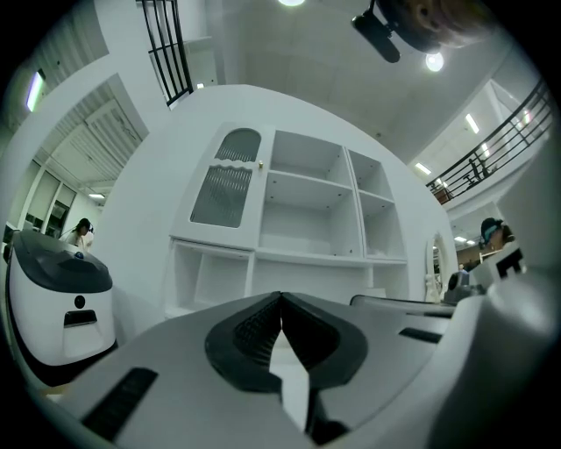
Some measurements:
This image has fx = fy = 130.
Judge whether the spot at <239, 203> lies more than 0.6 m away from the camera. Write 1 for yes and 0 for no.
0

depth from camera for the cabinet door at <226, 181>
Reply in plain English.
Its depth is about 0.468 m.

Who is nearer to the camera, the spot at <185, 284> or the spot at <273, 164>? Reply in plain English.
The spot at <185, 284> is closest.

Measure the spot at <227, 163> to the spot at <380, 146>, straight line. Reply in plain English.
Looks like 1.845 m.

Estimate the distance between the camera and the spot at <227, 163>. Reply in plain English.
Around 0.488 m.

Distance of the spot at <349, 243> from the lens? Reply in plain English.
Its depth is about 0.531 m.

